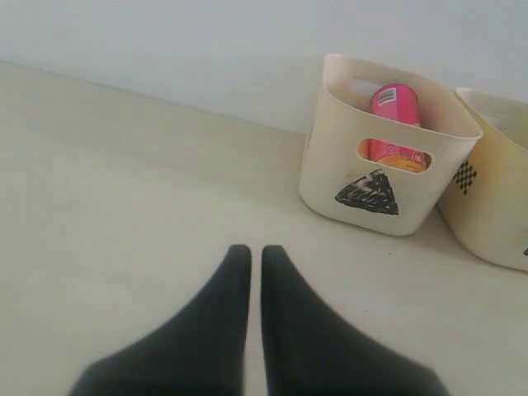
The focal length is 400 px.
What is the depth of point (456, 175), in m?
0.528
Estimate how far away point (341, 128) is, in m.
0.427
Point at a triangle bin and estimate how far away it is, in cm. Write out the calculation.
Pixel: (326, 176)
Edges: (311, 130), (458, 169)
Size in the image = sqrt((458 - 311)**2 + (169 - 130)**2) = 152 px
Physical size ~ 16.4 cm
Depth = focal length * physical size / size in the image = 400 * 16.4 / 152 = 43.2 cm
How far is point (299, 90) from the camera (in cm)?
65.4
